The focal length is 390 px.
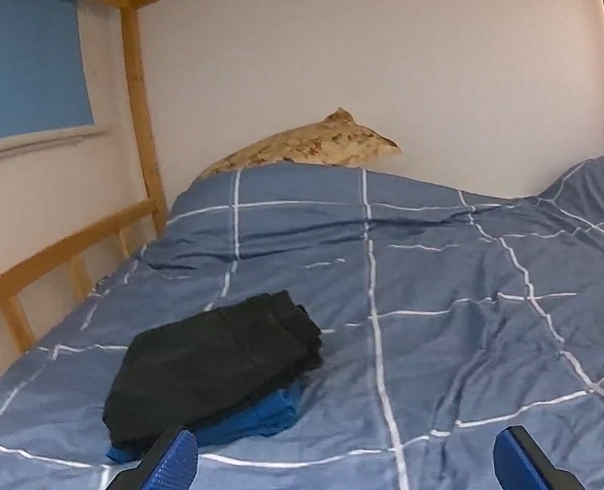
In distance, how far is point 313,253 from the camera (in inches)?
36.37

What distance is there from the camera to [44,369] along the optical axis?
626mm

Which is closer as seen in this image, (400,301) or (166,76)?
(400,301)

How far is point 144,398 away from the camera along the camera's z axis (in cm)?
39.5

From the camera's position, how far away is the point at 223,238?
3.243 ft

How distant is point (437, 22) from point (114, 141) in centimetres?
125.2

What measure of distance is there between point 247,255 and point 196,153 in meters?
0.67

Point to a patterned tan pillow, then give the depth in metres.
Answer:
(311,143), 1.082 metres

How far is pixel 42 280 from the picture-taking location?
0.88m

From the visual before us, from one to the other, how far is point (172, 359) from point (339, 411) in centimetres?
21.4

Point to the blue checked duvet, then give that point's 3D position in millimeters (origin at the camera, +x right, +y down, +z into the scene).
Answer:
[477,335], at (264, 130, 539)

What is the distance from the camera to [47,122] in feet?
3.26

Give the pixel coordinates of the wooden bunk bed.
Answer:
(0, 304)

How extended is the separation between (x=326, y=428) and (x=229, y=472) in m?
0.12

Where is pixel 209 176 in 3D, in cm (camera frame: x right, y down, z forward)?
(-25.3, -19.3, 106.0)

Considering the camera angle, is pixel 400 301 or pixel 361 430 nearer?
pixel 361 430

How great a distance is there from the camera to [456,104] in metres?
1.27

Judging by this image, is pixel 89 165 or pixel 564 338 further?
pixel 89 165

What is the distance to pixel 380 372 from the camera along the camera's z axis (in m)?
0.51

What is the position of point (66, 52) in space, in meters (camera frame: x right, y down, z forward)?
(-0.805, -0.695, 1.054)
